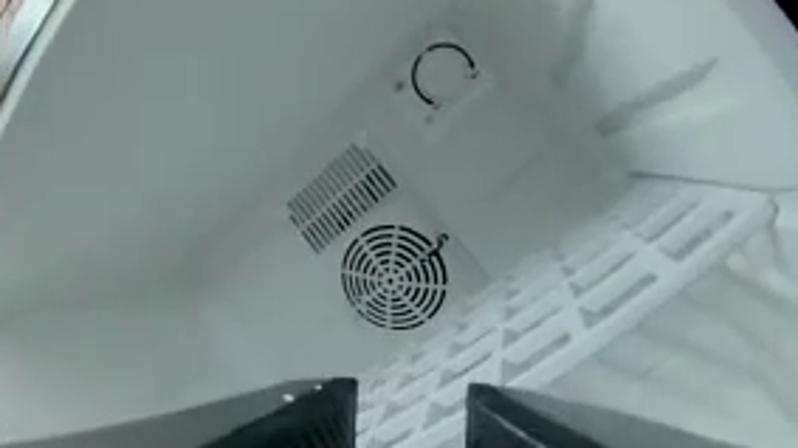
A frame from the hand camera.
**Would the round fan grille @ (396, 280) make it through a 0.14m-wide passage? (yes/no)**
yes

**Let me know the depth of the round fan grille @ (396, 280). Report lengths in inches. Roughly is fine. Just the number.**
12

